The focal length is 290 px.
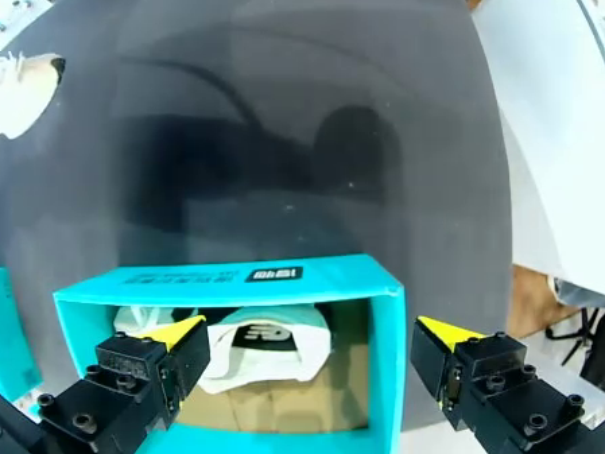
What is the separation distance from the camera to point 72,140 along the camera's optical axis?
0.353 m

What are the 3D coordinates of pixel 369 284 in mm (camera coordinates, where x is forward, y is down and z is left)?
(229, 48, -55)

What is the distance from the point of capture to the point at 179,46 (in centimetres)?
33.6

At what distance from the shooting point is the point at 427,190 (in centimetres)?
34.5

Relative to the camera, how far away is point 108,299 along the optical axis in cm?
22.8

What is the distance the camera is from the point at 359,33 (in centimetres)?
32.8

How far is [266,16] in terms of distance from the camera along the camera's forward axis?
329mm

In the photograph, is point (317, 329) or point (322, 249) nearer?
point (317, 329)

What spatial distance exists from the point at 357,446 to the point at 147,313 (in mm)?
356

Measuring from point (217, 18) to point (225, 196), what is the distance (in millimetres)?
275

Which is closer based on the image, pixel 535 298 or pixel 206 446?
pixel 206 446

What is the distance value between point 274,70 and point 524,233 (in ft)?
3.480

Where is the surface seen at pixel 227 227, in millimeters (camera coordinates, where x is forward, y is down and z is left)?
(356, 0, 96)

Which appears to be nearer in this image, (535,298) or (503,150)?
(503,150)

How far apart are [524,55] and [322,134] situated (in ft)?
2.907

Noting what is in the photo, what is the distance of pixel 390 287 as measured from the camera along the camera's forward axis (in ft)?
0.712

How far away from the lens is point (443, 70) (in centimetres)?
32.9
